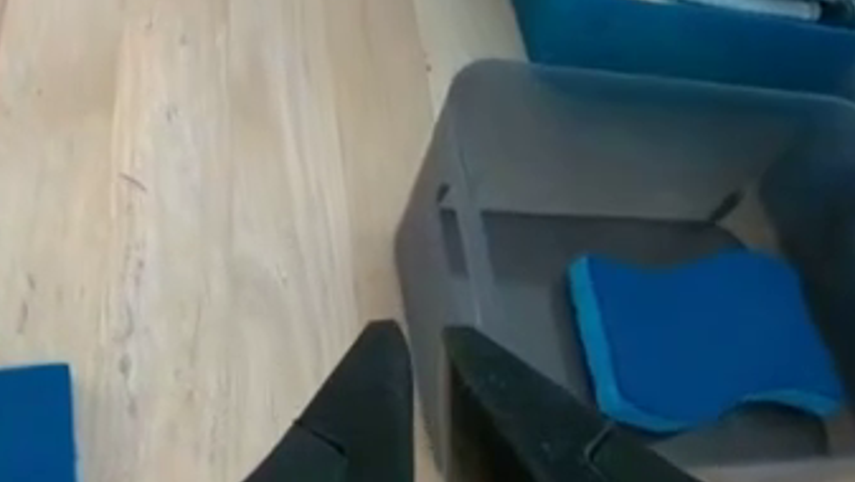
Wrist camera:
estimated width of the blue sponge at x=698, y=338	65 millimetres.
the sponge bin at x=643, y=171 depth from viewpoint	346 millimetres.
